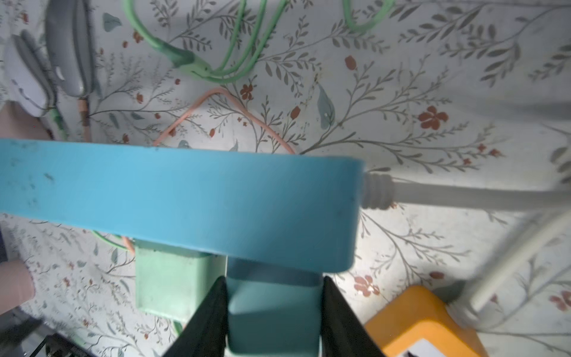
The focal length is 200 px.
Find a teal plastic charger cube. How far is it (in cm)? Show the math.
Pixel: (274, 308)
Edge pixels: (228, 306), (321, 310)
Span in pixels = √((321 − 228)² + (310 − 306)²) = 93 px
True span ≈ 3.6 cm
Distance from the camera = focal length × true span ÷ span in pixels = 200 × 3.6 ÷ 93 = 7.7 cm
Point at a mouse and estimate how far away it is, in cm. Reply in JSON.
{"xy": [70, 52], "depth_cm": 22.3}
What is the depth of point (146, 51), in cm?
21.0
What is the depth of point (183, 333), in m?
0.063
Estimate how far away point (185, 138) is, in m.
0.209
